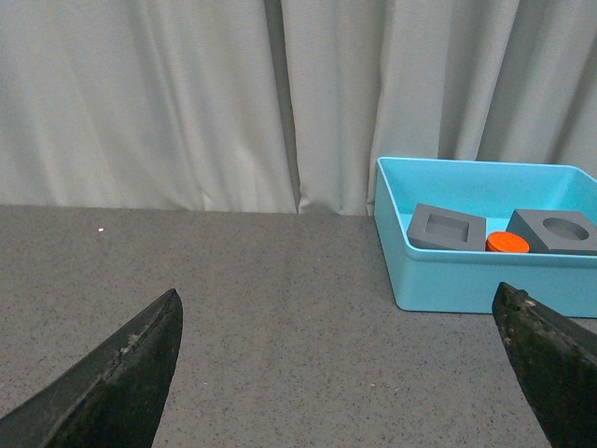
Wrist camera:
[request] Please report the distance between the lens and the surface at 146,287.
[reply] Somewhere near 483 mm.
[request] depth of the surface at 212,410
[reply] About 348 mm from the camera.
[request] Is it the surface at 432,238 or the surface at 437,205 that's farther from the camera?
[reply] The surface at 437,205, I'd say.
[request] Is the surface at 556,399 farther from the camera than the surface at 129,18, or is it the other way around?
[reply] the surface at 129,18
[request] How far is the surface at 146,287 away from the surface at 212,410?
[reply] Around 201 mm.
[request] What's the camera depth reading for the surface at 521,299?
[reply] Looks like 89 mm.
